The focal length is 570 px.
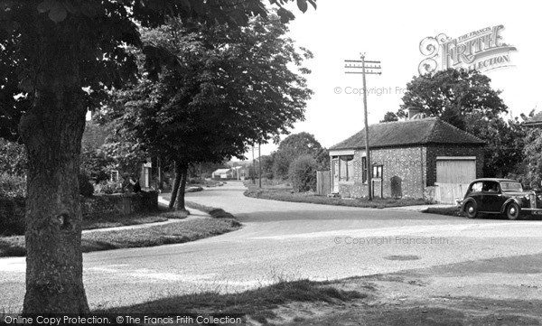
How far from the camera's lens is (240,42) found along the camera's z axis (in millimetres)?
21859

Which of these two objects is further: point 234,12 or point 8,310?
point 8,310

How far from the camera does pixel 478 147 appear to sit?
3562cm

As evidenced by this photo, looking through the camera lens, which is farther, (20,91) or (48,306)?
(20,91)

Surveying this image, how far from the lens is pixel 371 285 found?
7.98m

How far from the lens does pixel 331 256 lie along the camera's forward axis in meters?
12.0

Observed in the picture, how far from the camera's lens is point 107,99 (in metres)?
6.77

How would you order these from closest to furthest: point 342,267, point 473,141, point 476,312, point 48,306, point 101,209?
point 48,306 → point 476,312 → point 342,267 → point 101,209 → point 473,141

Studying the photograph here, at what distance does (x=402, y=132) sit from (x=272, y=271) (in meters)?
30.3

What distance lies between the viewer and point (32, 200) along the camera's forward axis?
16.1 ft

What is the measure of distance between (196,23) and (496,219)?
1932cm

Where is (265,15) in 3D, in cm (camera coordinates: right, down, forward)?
(-5, -136, 529)

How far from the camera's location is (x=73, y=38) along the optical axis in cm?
491

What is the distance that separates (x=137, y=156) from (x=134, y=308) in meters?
20.6

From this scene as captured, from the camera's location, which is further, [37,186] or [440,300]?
[440,300]

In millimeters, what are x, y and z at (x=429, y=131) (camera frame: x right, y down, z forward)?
(9928, -1980, 35906)

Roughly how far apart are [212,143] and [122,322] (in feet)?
61.4

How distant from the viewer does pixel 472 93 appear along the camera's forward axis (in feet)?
204

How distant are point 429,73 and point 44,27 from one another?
63.2 metres

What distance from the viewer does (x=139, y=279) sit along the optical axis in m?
9.09

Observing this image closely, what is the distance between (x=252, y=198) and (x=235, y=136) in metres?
21.9

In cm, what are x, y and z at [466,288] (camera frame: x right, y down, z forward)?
(278, 179, 816)

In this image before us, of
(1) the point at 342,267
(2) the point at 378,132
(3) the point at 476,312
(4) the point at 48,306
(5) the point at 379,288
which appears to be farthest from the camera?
(2) the point at 378,132
